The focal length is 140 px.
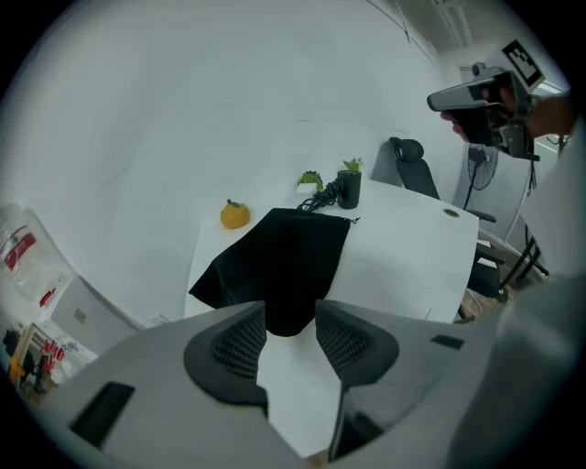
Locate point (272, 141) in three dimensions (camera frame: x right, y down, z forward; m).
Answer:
(-0.070, -0.344, 0.451)

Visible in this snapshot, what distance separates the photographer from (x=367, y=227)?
0.341m

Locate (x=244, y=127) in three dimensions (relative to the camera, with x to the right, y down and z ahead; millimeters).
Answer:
(-158, -365, 390)

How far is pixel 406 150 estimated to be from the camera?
1.935 feet

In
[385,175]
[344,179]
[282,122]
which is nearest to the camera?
[344,179]

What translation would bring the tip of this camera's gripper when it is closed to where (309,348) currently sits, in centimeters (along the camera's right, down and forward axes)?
(1.5, 9.8, 4.2)

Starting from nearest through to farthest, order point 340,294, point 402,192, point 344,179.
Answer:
point 340,294 → point 344,179 → point 402,192

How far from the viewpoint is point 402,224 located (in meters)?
0.326

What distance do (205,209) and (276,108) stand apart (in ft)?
1.479

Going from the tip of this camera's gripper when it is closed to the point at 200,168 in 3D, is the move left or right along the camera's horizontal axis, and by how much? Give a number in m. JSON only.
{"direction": "left", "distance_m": 0.312}

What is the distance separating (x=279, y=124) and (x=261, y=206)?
0.327 metres

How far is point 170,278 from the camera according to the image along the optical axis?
498mm

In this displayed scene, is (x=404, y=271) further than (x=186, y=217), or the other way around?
(x=186, y=217)

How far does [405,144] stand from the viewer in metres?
0.591

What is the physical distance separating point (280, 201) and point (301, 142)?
25.8 cm

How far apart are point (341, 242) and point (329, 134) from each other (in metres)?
0.514

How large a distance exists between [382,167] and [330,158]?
45.2 centimetres

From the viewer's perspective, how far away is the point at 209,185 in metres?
0.429

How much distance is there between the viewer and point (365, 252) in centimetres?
27.3

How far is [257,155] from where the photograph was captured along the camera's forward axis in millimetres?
454

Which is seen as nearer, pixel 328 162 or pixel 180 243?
pixel 180 243

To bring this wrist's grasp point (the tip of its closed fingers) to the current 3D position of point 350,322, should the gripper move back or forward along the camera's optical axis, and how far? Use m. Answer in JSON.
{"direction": "back", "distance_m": 0.050}

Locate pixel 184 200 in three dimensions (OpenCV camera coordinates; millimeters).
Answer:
(-376, -121, 409)

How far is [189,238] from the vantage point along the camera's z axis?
475 millimetres

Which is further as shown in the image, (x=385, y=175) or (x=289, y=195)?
(x=385, y=175)

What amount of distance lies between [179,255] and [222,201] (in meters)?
0.293

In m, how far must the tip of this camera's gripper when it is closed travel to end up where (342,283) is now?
0.144
